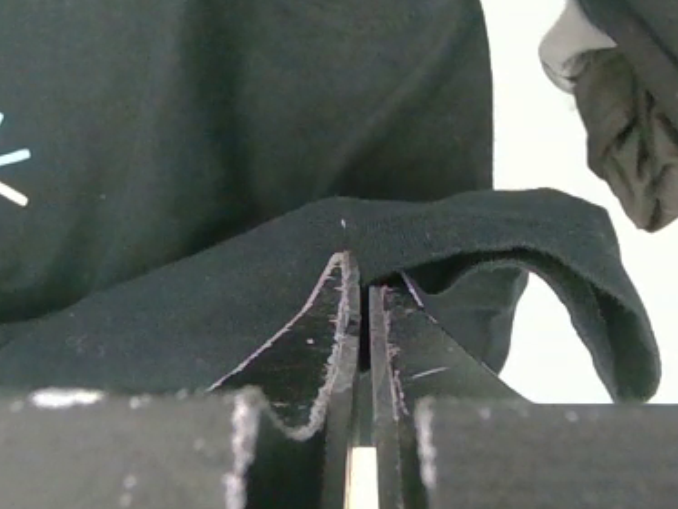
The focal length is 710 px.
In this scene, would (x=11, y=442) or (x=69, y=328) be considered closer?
(x=11, y=442)

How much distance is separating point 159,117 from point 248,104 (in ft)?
0.11

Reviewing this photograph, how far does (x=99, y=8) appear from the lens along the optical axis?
0.922 feet

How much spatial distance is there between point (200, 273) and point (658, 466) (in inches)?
9.08

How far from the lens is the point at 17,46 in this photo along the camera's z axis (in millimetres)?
288

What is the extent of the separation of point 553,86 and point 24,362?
0.23 m

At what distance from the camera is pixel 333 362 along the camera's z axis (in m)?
0.09

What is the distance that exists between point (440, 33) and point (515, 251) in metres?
0.12

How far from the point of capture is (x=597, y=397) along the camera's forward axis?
0.902 ft

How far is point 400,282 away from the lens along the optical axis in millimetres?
132

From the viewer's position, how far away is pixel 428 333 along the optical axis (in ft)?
0.34

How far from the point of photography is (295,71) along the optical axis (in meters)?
0.27

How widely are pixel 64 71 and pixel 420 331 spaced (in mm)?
237

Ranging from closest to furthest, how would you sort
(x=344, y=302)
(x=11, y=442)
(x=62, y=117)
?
(x=11, y=442) → (x=344, y=302) → (x=62, y=117)

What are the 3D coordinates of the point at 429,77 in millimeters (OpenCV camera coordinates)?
(34, -65, 257)

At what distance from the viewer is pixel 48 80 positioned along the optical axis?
0.944ft

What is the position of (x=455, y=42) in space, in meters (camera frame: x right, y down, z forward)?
(0.043, -0.077, 0.253)

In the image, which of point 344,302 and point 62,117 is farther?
point 62,117

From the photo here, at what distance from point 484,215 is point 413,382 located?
0.09m

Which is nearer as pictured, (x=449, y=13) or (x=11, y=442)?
(x=11, y=442)

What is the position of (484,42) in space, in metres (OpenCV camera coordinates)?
(0.054, -0.078, 0.256)

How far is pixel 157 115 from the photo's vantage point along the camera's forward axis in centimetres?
26.6

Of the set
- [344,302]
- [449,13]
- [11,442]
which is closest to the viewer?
[11,442]
